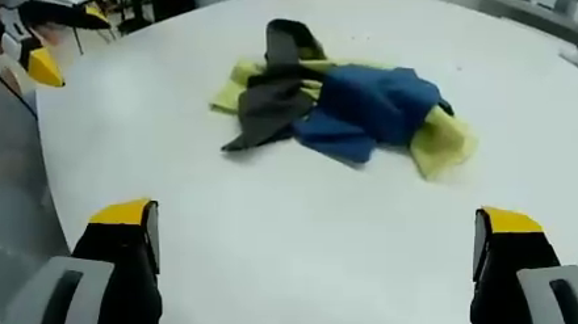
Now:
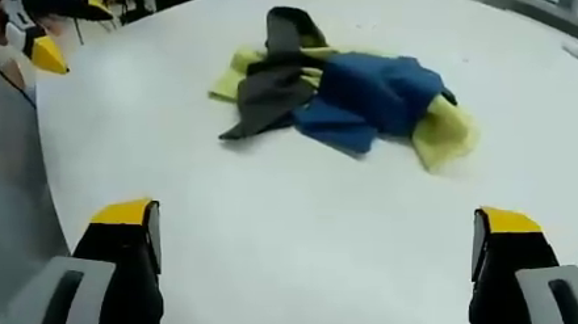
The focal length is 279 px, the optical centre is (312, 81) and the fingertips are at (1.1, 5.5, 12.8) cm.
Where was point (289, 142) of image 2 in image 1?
[289, 153]
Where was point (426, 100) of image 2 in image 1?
[423, 111]
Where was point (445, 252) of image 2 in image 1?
[443, 258]
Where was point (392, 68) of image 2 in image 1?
[389, 80]
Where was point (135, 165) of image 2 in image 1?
[135, 176]
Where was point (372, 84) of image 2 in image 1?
[370, 96]
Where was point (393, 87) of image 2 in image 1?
[391, 98]
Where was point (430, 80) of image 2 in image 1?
[427, 91]
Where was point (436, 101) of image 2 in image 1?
[434, 112]
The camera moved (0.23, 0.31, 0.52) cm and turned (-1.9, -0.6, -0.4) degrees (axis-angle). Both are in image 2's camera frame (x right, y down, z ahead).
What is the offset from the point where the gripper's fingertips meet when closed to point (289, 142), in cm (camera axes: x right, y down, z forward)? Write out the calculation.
Same point in image 1: (289, 153)
Lens distortion: small
Corrected for the turn = (289, 153) rotated by (1.9, 0.6, 0.4) degrees = (292, 143)
Disparity in x = 292 - 289 = 3 px, too small to triangulate
Depth ≈ 29.0 cm
Right of the camera = (x - centre x) · depth / focal length = (289 - 312) · 29.0 / 279 = -2.4 cm
Down from the camera = (y - centre y) · depth / focal length = (142 - 81) · 29.0 / 279 = 6.3 cm
From the fingertips = (right, down, depth) - fingertips = (-2.4, 6.3, 29.0) - (1.1, 5.5, 12.8) = (-3.5, 0.8, 16.2) cm
Would closing now pinch that exact spot? no
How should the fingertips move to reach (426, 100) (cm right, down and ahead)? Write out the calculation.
Same point in image 1: (423, 111)
Lens distortion: small
Corrected for the turn = (423, 111) rotated by (1.9, 0.6, 0.4) degrees = (426, 103)
Disparity in y = 103 - 100 = 3 px, too small to triangulate
Depth ≈ 26.8 cm
Right of the camera ≈ 11.7 cm
Down from the camera ≈ 1.9 cm
From the fingertips = (right, down, depth) - fingertips = (11.7, 1.9, 26.8) - (1.1, 5.5, 12.8) = (10.6, -3.6, 14.0) cm
Would closing now pinch that exact spot? no
